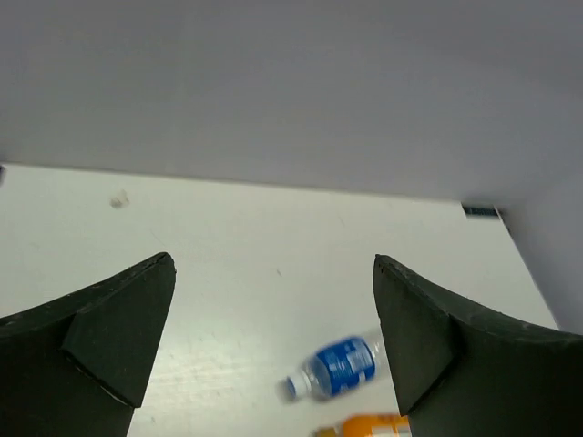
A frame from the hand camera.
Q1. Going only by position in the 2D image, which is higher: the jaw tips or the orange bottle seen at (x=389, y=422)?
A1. the jaw tips

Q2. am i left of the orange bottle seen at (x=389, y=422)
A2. yes

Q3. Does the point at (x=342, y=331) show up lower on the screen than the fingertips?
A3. yes

